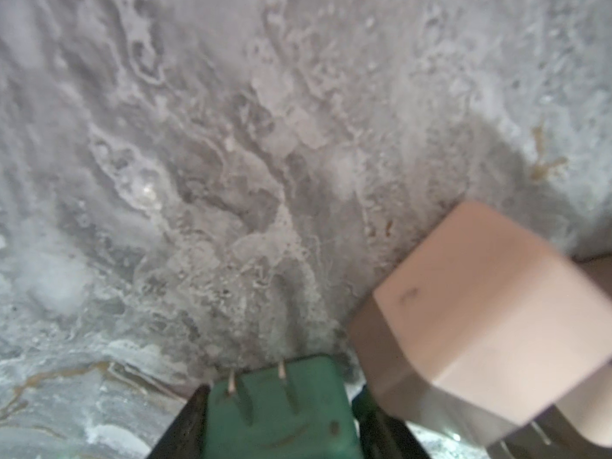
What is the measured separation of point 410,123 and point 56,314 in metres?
0.096

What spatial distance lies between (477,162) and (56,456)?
6.29 inches

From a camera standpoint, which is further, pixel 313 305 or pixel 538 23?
pixel 313 305

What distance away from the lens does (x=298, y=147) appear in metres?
0.061

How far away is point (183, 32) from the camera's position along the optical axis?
0.160 ft

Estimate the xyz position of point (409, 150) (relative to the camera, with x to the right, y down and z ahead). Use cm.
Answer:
(2.2, -1.6, 6.5)

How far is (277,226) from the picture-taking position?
6.9 cm

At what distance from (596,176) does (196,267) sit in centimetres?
10.0

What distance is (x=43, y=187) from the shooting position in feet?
0.185

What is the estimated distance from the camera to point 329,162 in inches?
2.50

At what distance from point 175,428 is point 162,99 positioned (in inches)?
2.88

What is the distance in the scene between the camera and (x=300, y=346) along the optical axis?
0.291 feet

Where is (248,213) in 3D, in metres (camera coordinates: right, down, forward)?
(-0.013, -0.003, 0.066)

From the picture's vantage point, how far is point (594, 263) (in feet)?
0.282

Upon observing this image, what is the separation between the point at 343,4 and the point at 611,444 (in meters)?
0.126

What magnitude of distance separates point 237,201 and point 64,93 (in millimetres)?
36

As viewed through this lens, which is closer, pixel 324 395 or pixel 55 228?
pixel 55 228

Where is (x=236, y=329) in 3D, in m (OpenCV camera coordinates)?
(-0.020, 0.027, 0.082)

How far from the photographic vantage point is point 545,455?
11.0 centimetres

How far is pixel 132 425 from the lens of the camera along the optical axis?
9.5cm
